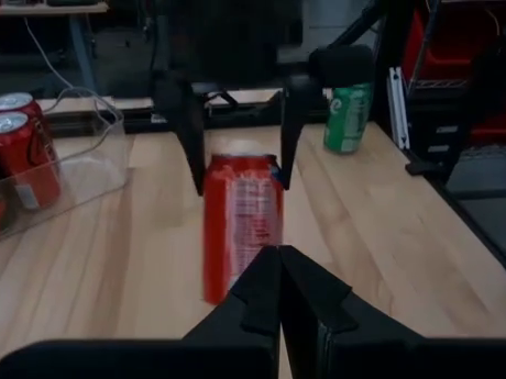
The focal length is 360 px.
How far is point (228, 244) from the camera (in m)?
0.266
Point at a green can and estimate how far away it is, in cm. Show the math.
Location: (350, 108)
Endpoints: (330, 113), (367, 121)
Span in the image = √((367 − 330)² + (121 − 113)²) = 38 px
True span ≈ 6.1 cm
Distance from the camera = focal length × true span / span in the image = 360 × 6.1 / 38 = 57.8 cm
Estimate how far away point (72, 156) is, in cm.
47.5
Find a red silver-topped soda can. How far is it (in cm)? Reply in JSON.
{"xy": [10, 102], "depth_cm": 48.6}
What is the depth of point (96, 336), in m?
0.355
